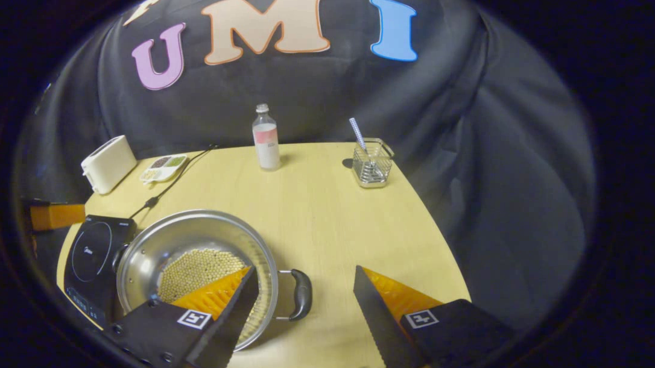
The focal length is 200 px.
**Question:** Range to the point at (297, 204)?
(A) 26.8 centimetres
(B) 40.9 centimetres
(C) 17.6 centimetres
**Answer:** B

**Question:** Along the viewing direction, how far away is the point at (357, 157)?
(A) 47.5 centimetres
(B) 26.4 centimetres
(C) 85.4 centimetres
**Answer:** A

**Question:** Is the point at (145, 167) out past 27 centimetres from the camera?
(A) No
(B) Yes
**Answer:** B

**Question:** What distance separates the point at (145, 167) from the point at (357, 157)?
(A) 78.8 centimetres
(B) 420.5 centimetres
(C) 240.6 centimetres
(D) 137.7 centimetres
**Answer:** A

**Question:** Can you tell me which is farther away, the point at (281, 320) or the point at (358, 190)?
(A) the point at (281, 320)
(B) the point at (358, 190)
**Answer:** B

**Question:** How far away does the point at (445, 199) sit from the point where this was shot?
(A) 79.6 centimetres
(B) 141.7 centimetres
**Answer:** A

